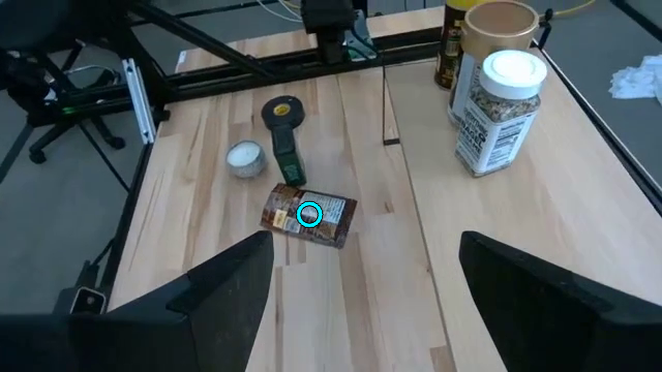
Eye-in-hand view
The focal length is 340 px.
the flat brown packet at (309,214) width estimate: 7 centimetres
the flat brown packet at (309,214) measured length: 12 centimetres
